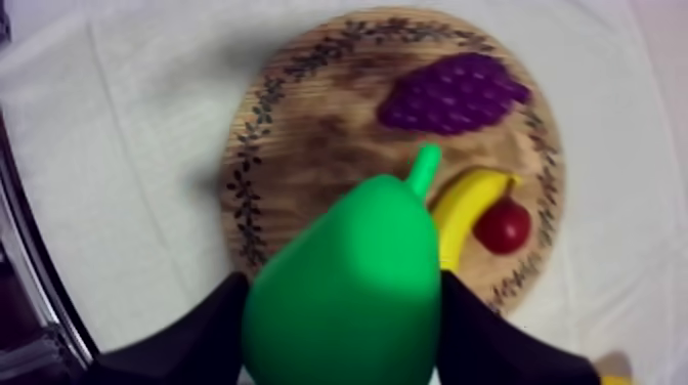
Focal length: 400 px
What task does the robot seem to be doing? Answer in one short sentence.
It seems to be moving a toy fruit to or from a round board.
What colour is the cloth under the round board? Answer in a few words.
White or off-white
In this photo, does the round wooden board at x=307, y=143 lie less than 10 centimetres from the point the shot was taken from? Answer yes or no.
no
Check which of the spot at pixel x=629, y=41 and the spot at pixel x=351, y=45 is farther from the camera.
spot at pixel x=629, y=41
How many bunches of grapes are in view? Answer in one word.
One
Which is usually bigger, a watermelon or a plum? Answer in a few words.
A watermelon
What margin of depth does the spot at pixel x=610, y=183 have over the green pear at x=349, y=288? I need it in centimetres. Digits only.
26.5
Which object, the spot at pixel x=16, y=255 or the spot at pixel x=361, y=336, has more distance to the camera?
spot at pixel x=16, y=255
